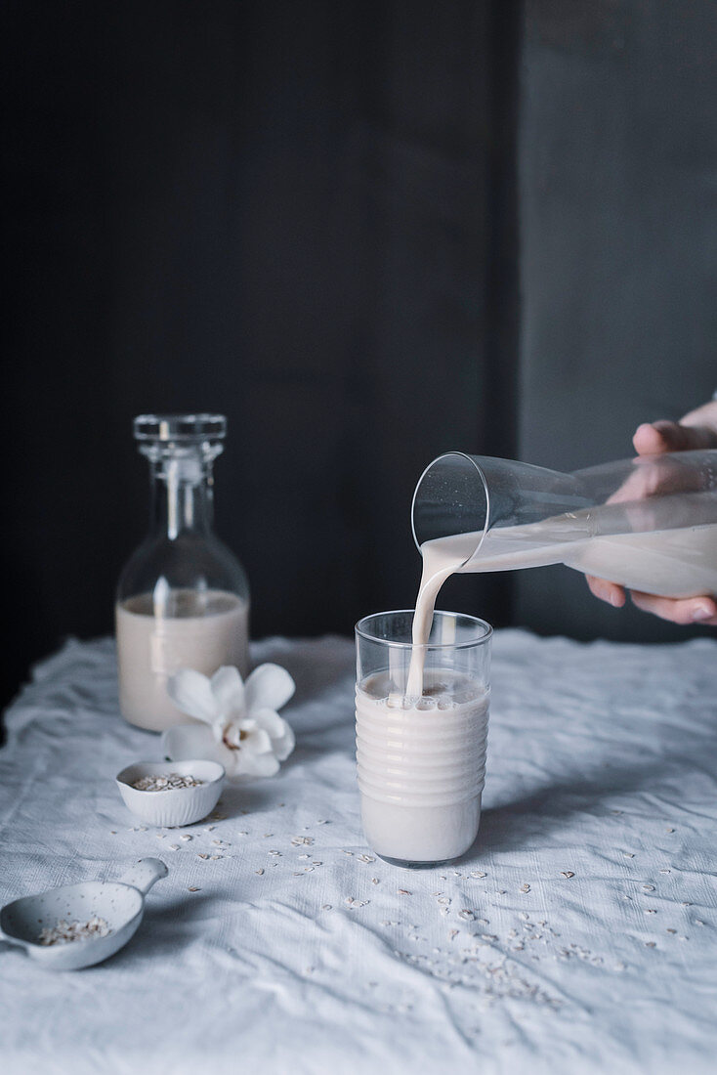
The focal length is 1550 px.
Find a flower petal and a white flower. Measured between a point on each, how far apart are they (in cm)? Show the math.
Flower petal: at (194, 745), depth: about 93.8 cm
White flower: at (232, 719), depth: about 95.1 cm
Offset in the image plane: about 2.6 cm
Depth offset = 95.1 - 93.8 = 1.3 cm
Total distance = sqrt(offset in the image plane^2 + depth offset^2) = sqrt(2.6^2 + 1.3^2) = 2.9 cm
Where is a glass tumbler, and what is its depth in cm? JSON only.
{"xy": [420, 734], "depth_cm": 80.4}
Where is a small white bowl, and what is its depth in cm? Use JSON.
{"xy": [173, 797], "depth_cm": 85.7}
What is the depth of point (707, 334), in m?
1.33
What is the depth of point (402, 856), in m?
0.82
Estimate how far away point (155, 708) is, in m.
1.00
